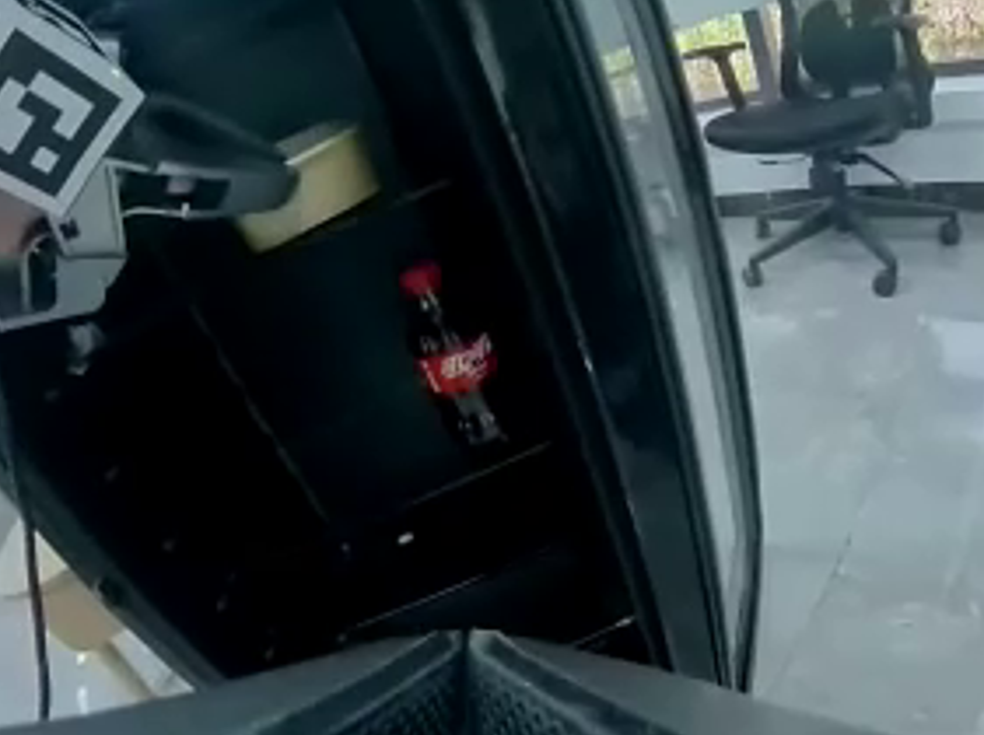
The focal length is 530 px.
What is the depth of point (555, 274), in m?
0.25
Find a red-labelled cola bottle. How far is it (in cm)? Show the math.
Location: (456, 358)
Opposite edges: (420, 263), (489, 447)
Apparent span = sqrt((489 - 420)^2 + (447 - 263)^2) = 197 px
Physical span ≈ 15.1 cm
Distance from the camera = focal length * physical span / apparent span = 530 * 15.1 / 197 = 40.6 cm
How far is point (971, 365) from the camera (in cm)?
81.9
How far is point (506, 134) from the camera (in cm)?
21.9
